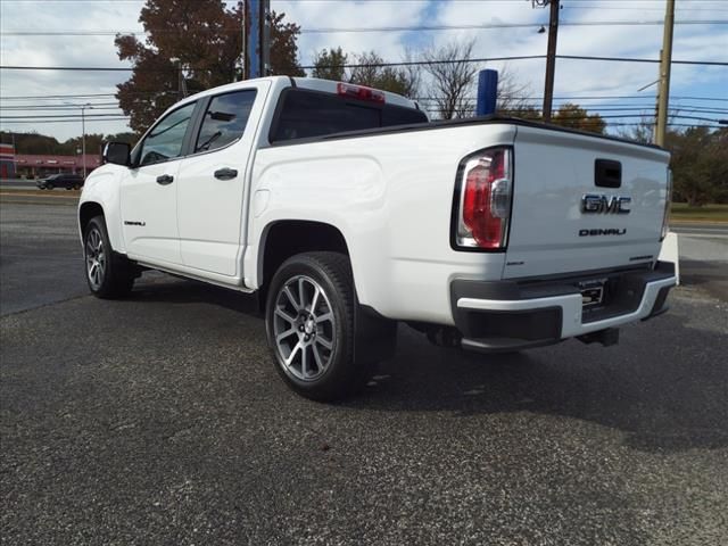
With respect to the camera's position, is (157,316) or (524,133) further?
(157,316)

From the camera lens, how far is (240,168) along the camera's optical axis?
12.9 feet

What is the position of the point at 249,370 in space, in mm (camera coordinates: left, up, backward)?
(815, -693, -4117)

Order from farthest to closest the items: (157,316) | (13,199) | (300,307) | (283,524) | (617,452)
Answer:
(13,199) > (157,316) > (300,307) > (617,452) > (283,524)

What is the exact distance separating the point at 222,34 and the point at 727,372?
37011 millimetres

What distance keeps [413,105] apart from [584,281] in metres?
2.58

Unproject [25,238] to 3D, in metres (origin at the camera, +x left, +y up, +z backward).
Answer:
(7.42, 0.76, -12.67)

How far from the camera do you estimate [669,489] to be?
2607 millimetres

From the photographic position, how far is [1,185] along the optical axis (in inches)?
2169

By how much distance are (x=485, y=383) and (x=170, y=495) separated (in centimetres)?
222

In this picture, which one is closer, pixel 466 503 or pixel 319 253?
pixel 466 503

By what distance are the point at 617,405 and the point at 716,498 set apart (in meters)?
1.09

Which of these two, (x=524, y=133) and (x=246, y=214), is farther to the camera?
(x=246, y=214)

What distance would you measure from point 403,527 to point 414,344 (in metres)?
2.72

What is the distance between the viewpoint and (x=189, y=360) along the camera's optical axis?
4.33m

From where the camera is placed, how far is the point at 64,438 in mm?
3004

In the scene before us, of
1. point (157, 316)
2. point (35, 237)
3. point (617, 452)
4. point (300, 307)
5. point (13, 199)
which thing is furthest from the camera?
point (13, 199)

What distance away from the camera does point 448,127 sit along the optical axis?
265cm

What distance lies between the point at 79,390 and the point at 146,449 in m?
1.06

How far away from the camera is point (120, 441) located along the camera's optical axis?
2.98 meters

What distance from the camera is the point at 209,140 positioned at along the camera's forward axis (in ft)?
14.8

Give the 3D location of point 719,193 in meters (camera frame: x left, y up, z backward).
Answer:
(-29.84, 6.64, -48.50)

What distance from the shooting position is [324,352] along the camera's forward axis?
349 cm
